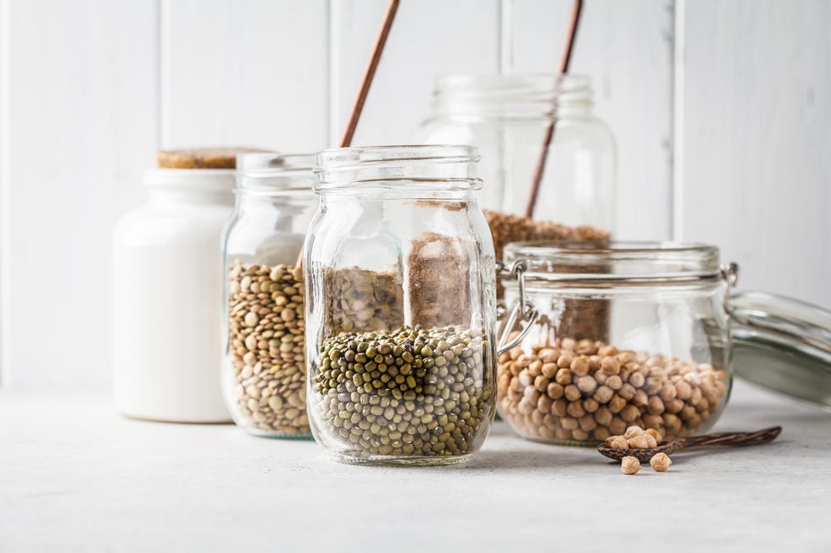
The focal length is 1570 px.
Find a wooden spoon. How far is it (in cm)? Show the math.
Position in the image: (694, 443)
Edge pixels: (597, 450), (780, 431)
Apparent span = sqrt((780 - 597)^2 + (450 - 431)^2) = 184 px
True span: about 8.0 cm
Depth = focal length * true span / apparent span = 1570 * 8.0 / 184 = 68.3 cm
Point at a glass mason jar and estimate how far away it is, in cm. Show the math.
Position in the image: (401, 306)
Edge pixels: (398, 146), (404, 463)
Apparent span = sqrt((404 - 398)^2 + (463 - 146)^2) = 317 px
True span: about 12.9 cm
Depth = focal length * true span / apparent span = 1570 * 12.9 / 317 = 63.9 cm
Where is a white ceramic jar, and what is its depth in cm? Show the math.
Position in the image: (170, 298)
Edge pixels: (163, 420), (181, 171)
Apparent span = sqrt((181 - 163)^2 + (420 - 171)^2) = 250 px
True span: about 11.8 cm
Depth = focal length * true span / apparent span = 1570 * 11.8 / 250 = 74.1 cm
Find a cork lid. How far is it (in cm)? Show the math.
Position in the image: (203, 157)
Edge pixels: (158, 161), (269, 151)
Apparent span = sqrt((269 - 158)^2 + (161 - 151)^2) = 111 px
True span: about 5.3 cm
Depth = focal length * true span / apparent span = 1570 * 5.3 / 111 = 75.0 cm
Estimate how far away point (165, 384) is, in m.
0.743
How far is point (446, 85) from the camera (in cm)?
77.5
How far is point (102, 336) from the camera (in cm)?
86.6
